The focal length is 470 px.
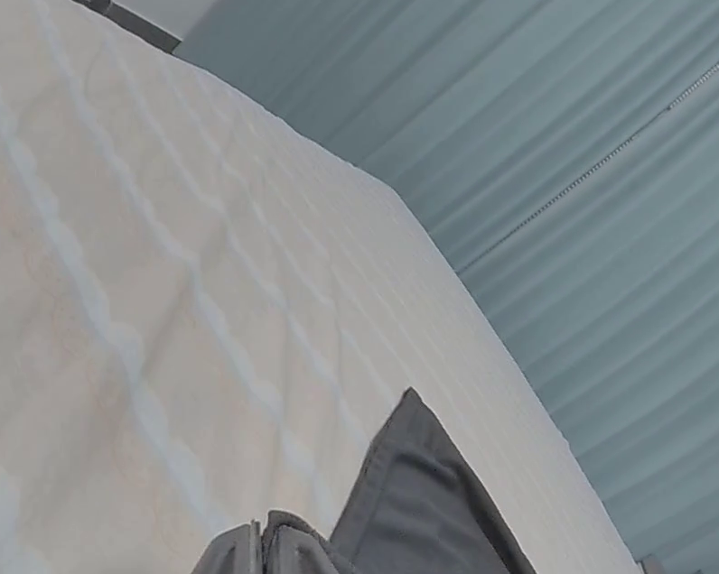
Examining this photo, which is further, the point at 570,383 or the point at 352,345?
the point at 570,383

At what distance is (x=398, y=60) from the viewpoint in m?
1.70

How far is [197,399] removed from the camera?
0.19 m

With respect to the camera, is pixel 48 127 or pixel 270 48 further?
pixel 270 48

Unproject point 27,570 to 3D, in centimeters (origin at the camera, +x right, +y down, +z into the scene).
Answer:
(-8.8, 8.0, 9.5)

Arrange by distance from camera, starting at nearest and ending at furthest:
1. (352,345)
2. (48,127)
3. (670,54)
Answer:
(48,127) < (352,345) < (670,54)

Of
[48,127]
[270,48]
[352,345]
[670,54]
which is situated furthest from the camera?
[270,48]

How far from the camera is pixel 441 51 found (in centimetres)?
165.3

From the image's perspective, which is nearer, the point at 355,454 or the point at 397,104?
the point at 355,454

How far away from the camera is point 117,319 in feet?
0.59

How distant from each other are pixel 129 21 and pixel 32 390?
7.251 ft

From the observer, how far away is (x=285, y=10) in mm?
1835

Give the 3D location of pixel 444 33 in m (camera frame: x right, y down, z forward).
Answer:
(0.342, -0.935, 1.641)

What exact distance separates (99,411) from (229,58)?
84.72 inches

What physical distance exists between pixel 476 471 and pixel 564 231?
4.292 ft

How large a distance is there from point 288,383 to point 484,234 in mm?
1482

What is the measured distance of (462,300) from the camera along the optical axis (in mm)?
1150

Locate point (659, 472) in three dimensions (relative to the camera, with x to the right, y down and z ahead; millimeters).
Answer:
(1087, 636, 1489)

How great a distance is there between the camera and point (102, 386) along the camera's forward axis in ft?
0.51

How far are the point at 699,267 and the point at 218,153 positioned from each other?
1634 millimetres

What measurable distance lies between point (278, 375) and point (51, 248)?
0.14 meters

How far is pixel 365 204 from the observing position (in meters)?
0.86

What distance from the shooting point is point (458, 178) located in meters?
1.66
